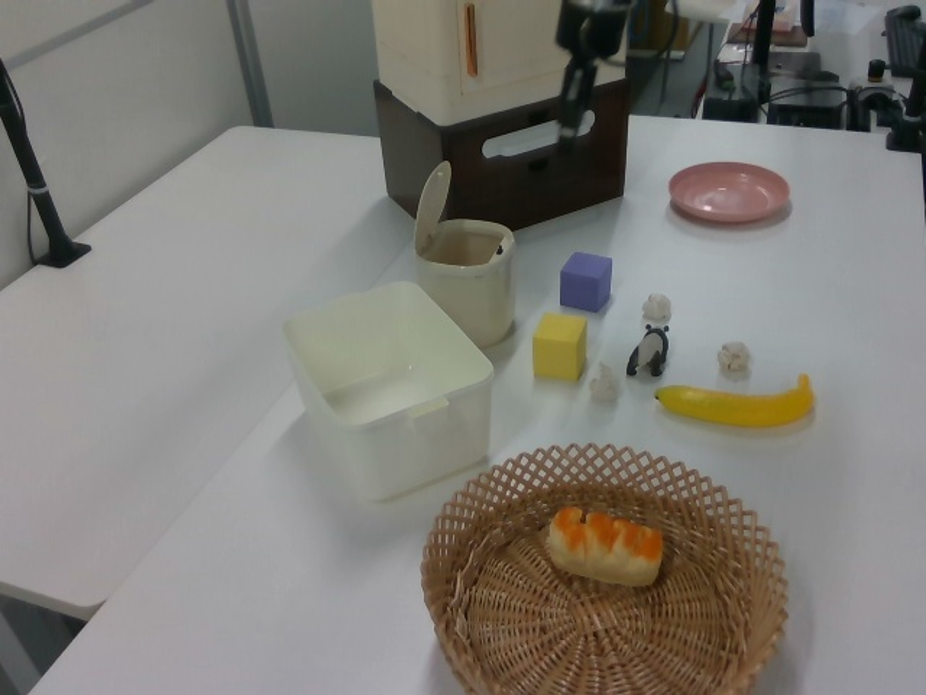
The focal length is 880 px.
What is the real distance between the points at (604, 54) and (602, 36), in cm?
2.0
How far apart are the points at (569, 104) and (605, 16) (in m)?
0.099
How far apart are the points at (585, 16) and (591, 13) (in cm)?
4.6
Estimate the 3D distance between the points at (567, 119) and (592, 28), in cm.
10.8
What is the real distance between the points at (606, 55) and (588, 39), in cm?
3.0
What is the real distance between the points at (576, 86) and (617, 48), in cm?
6.1
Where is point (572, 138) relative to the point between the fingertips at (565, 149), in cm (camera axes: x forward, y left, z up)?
-1.9, -0.7, 1.0
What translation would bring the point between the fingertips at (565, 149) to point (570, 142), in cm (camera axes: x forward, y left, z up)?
-2.2, -0.4, 0.4
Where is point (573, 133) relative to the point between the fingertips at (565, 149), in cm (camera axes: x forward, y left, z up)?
-2.2, -0.8, 1.4
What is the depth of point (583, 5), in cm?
94.9
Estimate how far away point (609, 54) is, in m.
0.977
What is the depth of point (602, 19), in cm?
94.7
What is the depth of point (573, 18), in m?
0.956
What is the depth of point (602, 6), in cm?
94.4
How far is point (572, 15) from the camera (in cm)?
95.5
